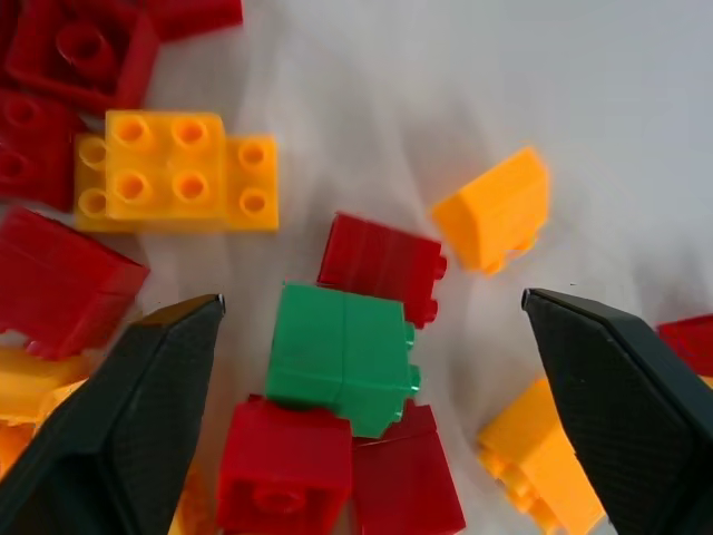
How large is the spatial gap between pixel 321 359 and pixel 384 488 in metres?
0.041

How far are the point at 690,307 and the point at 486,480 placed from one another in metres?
0.101

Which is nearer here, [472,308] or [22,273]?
[22,273]

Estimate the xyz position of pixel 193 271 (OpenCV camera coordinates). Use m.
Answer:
(-0.046, 0.001, 0.129)

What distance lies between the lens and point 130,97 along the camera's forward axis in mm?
121

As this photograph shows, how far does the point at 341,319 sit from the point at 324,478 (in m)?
0.037

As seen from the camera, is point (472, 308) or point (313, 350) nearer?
point (313, 350)

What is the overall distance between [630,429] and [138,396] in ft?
0.243

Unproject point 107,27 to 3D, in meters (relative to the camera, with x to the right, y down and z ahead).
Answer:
(-0.066, -0.065, 0.119)

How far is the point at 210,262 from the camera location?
0.426 feet

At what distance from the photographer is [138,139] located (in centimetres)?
10.6

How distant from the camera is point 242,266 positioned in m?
0.132

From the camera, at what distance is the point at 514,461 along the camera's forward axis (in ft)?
0.403

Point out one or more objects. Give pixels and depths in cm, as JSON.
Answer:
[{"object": "green block", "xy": [342, 356], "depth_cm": 10.5}]

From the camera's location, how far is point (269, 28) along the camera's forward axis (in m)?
0.141

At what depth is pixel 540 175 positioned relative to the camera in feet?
0.422

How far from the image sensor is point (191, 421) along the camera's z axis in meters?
0.086
